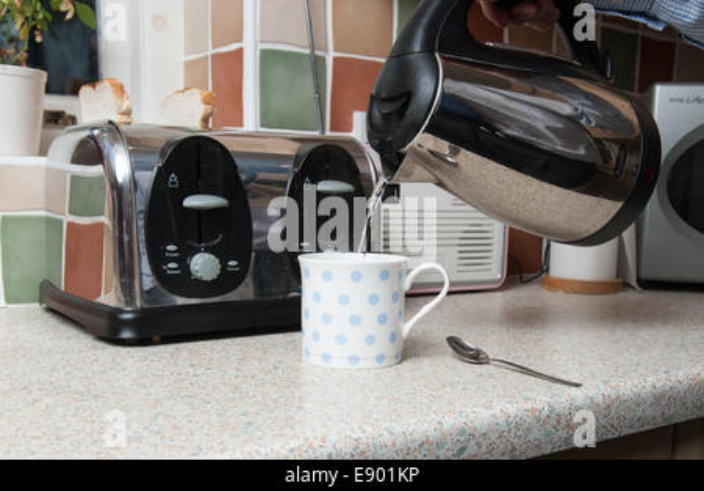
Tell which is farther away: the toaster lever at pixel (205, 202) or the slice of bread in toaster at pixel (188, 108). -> slice of bread in toaster
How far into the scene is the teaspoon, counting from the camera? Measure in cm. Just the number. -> 90.2
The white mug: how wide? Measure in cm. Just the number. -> 11.2
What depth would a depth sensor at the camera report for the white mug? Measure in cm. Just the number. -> 87.5
